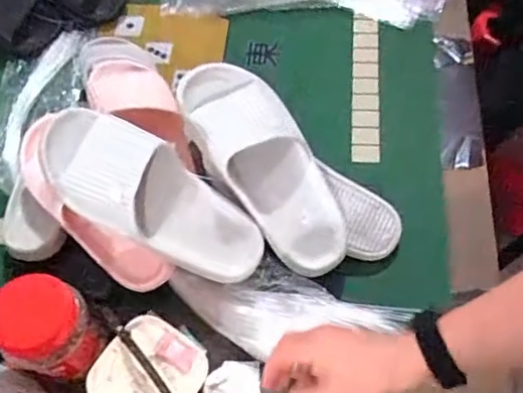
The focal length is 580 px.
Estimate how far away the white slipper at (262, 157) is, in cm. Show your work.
Edge pixels: (204, 64), (323, 275)
Actual size across the line of sight ≈ 28.8 cm
Size in pixels = sqrt((323 - 204)^2 + (275 - 64)^2) = 242 px
Distance = focal length * actual size / size in pixels = 580 * 28.8 / 242 = 69.0 cm
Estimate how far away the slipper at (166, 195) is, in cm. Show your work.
Edge pixels: (45, 137), (264, 252)
Actual size across the line of sight ≈ 28.2 cm
Size in pixels = sqrt((264 - 45)^2 + (252 - 137)^2) = 247 px
Distance = focal length * actual size / size in pixels = 580 * 28.2 / 247 = 66.2 cm
